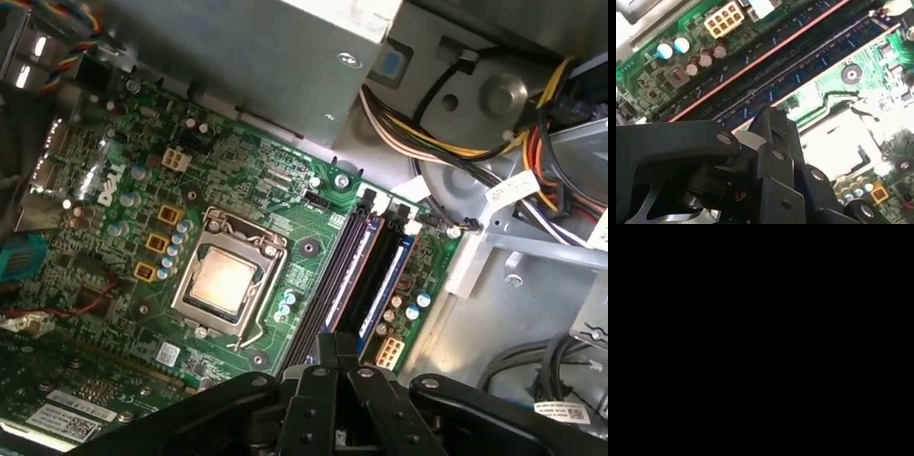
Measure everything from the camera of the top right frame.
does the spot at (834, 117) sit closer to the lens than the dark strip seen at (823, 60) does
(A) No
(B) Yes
A
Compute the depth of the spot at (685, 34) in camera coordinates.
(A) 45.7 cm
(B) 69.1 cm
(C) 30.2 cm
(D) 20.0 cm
D
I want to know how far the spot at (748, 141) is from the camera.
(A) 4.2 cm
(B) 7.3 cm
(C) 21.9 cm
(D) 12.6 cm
D
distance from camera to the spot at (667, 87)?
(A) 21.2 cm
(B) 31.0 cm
A
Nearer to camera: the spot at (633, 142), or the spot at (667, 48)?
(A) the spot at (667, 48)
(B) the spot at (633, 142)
B
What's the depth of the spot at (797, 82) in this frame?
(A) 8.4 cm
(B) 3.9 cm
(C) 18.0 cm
C
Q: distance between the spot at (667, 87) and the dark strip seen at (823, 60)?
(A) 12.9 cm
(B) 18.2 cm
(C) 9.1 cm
C
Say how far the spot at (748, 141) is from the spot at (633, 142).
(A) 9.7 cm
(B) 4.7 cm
B
